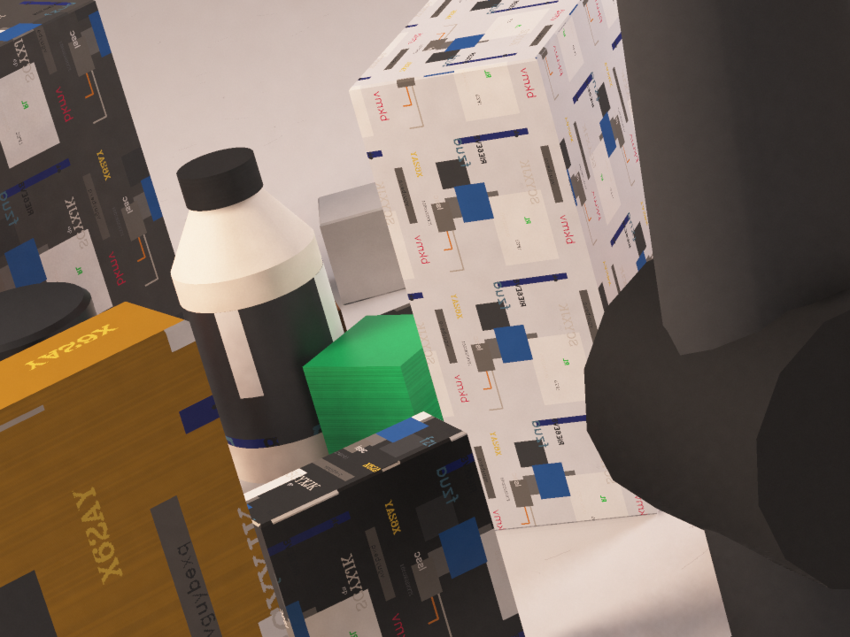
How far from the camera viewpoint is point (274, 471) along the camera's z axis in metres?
1.24

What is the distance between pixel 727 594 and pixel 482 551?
0.13 m

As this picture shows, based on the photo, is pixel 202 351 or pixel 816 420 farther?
pixel 202 351

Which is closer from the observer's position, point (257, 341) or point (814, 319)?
point (814, 319)

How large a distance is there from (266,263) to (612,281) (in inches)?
6.25

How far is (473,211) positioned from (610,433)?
214 millimetres

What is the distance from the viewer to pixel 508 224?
1.09 meters

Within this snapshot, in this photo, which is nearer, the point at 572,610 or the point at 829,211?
the point at 829,211

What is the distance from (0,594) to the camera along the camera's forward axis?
858 mm

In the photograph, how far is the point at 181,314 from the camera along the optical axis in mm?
1356

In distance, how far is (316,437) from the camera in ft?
4.04

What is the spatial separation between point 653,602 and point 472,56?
0.623ft

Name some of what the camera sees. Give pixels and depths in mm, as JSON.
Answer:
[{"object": "block", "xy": [359, 244], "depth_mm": 1390}]

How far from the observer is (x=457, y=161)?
1.09 meters

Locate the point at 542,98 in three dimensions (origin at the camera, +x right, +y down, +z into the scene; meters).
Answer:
(0.038, -0.072, 1.070)

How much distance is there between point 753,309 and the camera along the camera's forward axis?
2.775 feet

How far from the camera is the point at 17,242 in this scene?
4.255 feet

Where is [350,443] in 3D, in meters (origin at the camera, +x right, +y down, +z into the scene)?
(-0.028, 0.047, 1.221)
